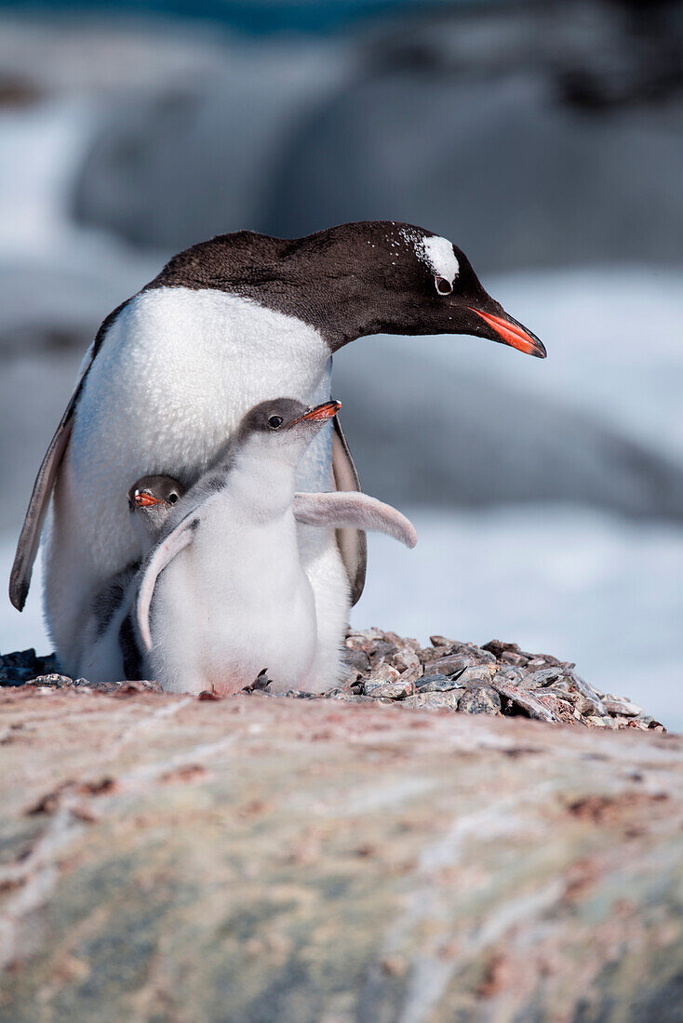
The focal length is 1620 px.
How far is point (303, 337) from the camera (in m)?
1.443
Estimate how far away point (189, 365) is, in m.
1.413
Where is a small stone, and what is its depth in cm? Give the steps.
Position in the image: (522, 698)
Edges: (492, 678), (556, 723)
Size in pixels = sqrt((556 - 492)^2 + (723 - 678)^2) = 78 px
True size ≈ 6.9 cm
Distance from the camera = focal length * true size / size in pixels = 1620 * 6.9 / 78 = 143.3 cm
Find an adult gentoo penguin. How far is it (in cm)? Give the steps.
Position in the image: (218, 377)
Edges: (9, 590), (439, 237)
Size in pixels = sqrt((439 - 9)^2 + (590 - 237)^2) = 556 px
True size ≈ 50.5 cm
Distance from the camera = focal length * true size / size in pixels = 1620 * 50.5 / 556 = 147.1 cm
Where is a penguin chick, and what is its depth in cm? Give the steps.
Position in the image: (247, 564)
Edges: (199, 691), (324, 402)
Size in pixels = sqrt((324 - 199)^2 + (691 - 402)^2) = 315 px
True size ≈ 27.2 cm
Distance from the camera = focal length * true size / size in pixels = 1620 * 27.2 / 315 = 139.9 cm
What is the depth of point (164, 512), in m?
1.422
